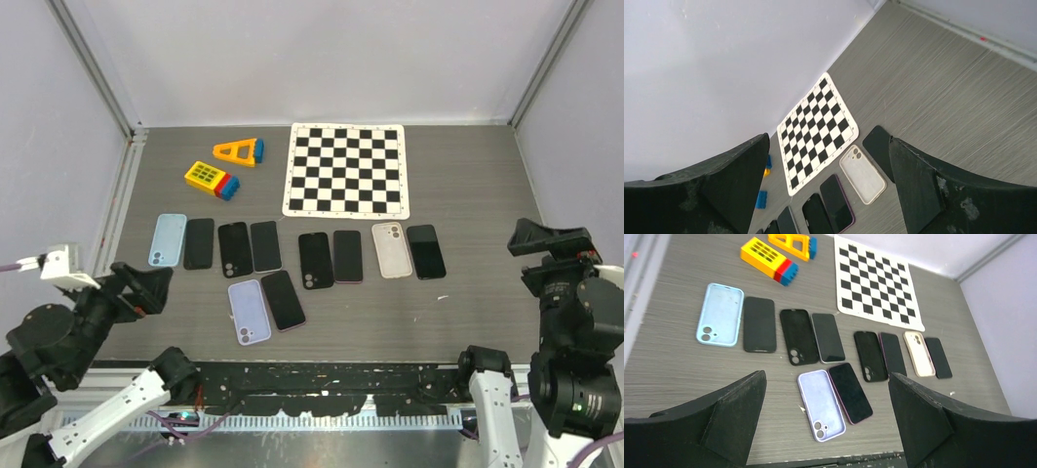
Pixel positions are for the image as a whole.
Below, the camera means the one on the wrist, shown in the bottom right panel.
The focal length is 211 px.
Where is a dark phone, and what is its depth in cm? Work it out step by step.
Location: (850, 392)
Endpoints: (837, 365), (862, 420)
Apparent size = √((862 - 837)² + (420 - 365)²) = 60 px
Actual size ≈ 14.3 cm
Distance = focal length × actual size / apparent size = 211 × 14.3 / 60 = 50.3 cm
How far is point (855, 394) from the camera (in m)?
0.514
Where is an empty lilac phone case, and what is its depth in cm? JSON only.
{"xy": [821, 405], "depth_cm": 47.3}
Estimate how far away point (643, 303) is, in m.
0.415
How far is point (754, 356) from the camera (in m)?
0.460
